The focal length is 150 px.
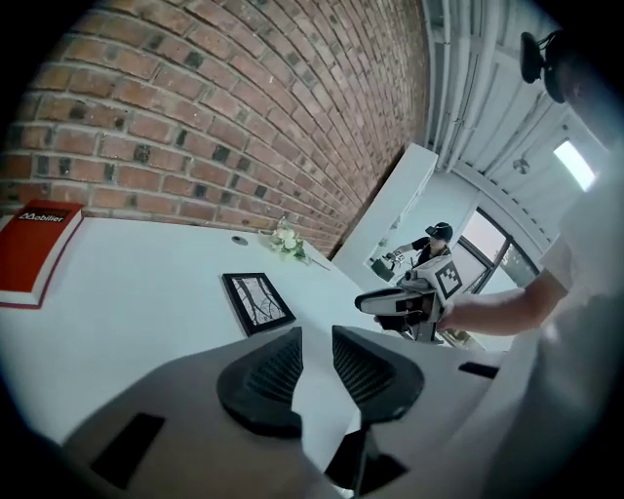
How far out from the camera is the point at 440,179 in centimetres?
178.7

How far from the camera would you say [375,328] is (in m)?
0.479

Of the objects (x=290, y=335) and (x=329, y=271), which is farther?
(x=329, y=271)

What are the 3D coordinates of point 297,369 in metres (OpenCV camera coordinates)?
(-0.012, 0.090, 0.095)

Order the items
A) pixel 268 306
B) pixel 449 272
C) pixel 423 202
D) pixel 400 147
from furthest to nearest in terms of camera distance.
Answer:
pixel 423 202, pixel 400 147, pixel 268 306, pixel 449 272

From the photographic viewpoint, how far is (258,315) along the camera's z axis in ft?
0.868

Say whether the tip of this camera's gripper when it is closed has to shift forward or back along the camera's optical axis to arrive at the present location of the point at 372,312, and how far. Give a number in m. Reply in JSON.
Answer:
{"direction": "forward", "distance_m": 0.117}

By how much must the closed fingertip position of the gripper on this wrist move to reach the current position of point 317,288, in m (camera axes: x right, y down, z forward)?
(0.005, 0.076, 0.389)

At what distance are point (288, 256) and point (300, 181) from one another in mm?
325

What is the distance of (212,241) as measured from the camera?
38.0 centimetres

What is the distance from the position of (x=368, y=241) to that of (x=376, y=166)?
1.980ft

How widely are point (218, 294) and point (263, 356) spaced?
0.258 meters

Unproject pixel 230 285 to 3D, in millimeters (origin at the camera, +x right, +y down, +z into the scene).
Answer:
(-174, 71, 283)

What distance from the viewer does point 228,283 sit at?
28.3cm

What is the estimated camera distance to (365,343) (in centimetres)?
7.3

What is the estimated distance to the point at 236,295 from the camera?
27.0cm

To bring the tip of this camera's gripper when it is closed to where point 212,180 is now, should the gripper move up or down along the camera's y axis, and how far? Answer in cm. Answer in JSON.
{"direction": "up", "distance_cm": 25.5}

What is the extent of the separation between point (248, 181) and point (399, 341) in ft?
1.736

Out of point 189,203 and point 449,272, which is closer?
point 449,272

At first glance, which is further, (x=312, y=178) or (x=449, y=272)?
(x=312, y=178)

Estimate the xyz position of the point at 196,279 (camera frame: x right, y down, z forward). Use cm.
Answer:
(-23.8, 5.6, 25.2)

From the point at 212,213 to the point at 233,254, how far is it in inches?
6.28

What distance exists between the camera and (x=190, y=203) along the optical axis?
33.7 cm

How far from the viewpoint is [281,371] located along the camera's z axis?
74mm

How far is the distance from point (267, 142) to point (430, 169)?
1.285 metres

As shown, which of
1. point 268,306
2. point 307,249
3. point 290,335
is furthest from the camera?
point 307,249

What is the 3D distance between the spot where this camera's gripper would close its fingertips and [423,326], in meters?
0.223
